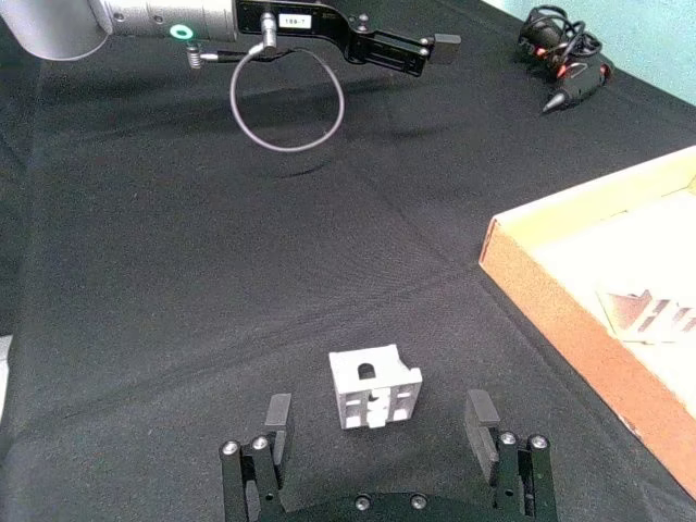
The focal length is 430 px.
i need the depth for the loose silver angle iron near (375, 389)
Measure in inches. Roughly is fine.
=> 7 inches, roughly.
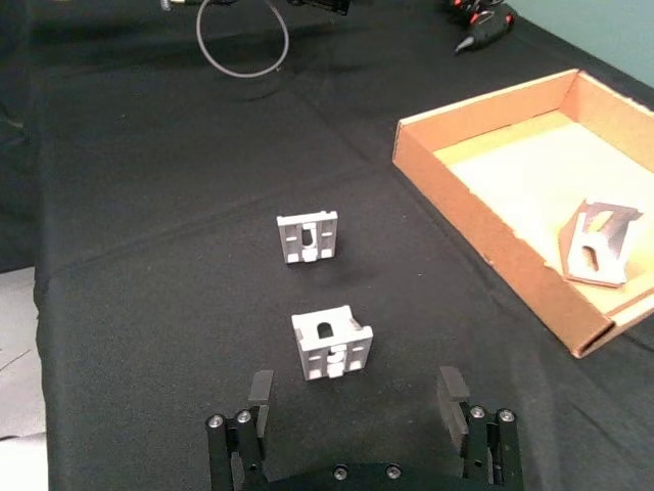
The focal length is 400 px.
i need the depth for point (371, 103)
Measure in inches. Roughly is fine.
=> 16 inches, roughly.
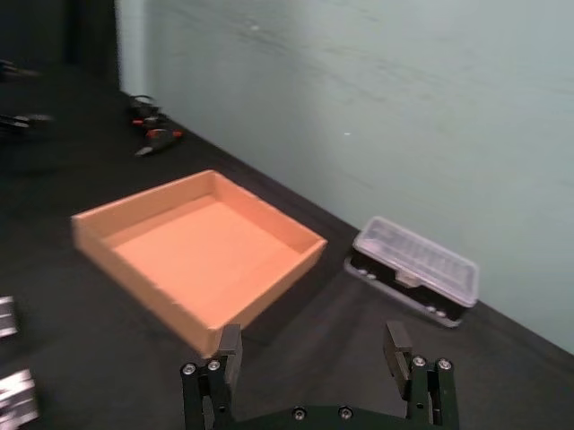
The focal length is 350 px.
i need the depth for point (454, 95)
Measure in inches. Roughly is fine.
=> 26 inches, roughly.
